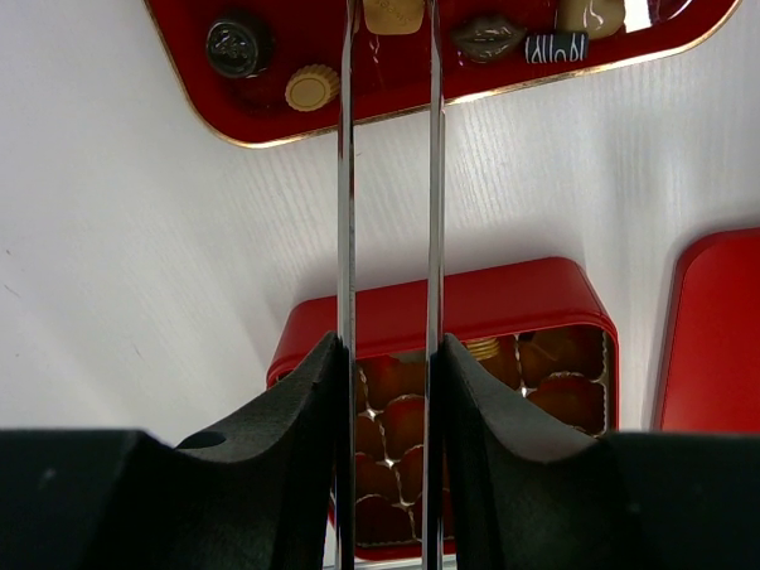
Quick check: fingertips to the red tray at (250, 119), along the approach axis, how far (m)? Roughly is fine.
approx. 0.13 m
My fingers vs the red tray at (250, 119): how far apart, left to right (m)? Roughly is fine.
0.07 m to the left
